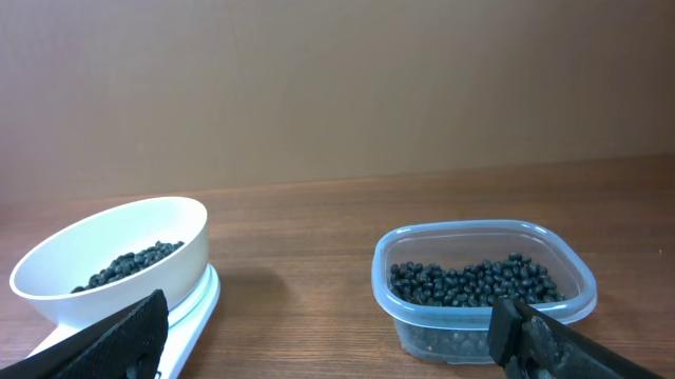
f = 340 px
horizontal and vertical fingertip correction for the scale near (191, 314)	Left: 14 centimetres, down: 18 centimetres.
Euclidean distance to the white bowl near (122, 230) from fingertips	39 centimetres.
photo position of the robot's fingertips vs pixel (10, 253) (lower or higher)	Lower.
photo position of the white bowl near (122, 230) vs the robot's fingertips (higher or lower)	Higher.
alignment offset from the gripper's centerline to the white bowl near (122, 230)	Left: 25 centimetres, down: 14 centimetres.
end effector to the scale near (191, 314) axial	18 centimetres.
